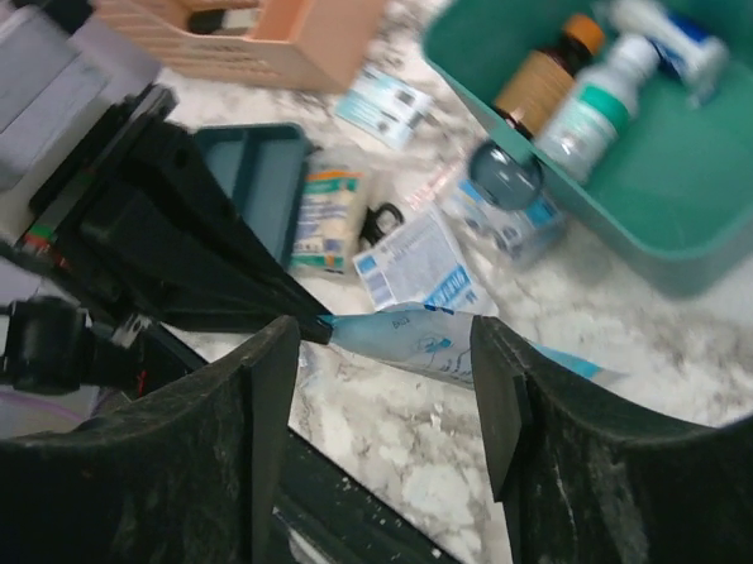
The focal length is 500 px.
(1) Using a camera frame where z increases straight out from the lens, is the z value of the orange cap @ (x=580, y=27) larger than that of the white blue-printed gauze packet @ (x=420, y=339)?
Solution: Yes
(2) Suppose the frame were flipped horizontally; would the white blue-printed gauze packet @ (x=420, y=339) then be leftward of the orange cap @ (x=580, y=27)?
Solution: No
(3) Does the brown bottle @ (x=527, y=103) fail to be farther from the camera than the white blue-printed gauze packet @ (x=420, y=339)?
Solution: No
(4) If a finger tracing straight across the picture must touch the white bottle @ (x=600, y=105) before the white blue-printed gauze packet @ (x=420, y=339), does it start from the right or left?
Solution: Right
